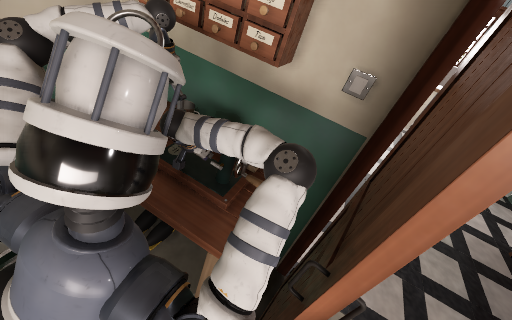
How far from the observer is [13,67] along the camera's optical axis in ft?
1.365

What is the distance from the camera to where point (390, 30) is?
71.1 cm

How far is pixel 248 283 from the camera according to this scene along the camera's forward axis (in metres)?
0.316

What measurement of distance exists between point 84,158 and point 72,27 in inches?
4.86

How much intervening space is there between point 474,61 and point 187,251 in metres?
1.570

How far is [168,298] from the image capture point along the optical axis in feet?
1.080

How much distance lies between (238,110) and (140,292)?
2.907ft

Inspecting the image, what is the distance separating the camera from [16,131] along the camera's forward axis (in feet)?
1.353

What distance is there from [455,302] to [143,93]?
2.520 m

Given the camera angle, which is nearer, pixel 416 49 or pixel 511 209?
pixel 416 49

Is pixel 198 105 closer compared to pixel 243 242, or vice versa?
pixel 243 242

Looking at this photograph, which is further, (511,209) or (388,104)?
(511,209)

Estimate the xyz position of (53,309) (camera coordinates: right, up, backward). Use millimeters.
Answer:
(-265, -195, -299)

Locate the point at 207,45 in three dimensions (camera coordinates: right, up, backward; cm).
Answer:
(-21.4, 50.4, -100.8)

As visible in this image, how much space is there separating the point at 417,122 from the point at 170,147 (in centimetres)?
86.1

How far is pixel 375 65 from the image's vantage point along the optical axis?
770 millimetres

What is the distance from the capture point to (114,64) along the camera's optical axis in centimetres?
22.7

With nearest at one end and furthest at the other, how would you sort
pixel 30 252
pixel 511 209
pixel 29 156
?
pixel 29 156, pixel 30 252, pixel 511 209

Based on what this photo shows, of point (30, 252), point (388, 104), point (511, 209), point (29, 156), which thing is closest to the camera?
point (29, 156)

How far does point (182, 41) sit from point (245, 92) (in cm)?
37.9

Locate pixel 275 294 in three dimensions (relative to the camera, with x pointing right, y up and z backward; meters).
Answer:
(0.117, -0.809, -1.378)

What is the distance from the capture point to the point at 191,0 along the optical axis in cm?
77.1

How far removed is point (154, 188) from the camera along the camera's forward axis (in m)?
0.797
